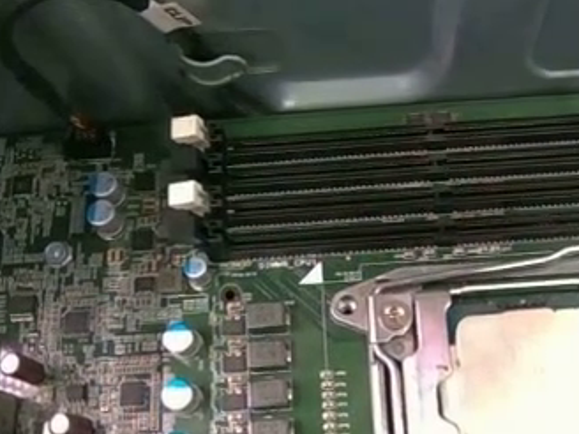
the cpu located at (533, 394) depth value (centimetres) ... 16.9
closer: the point at (203, 237) or the point at (168, 147) ... point at (203, 237)
3D dist the cpu located at (533, 394) to the point at (168, 147) (centimetres) ... 12.8
3D distance between the point at (256, 367) and the point at (203, 237) (centimetres) ... 3.8
distance from camera to the point at (309, 325) (centimetres) ... 19.1
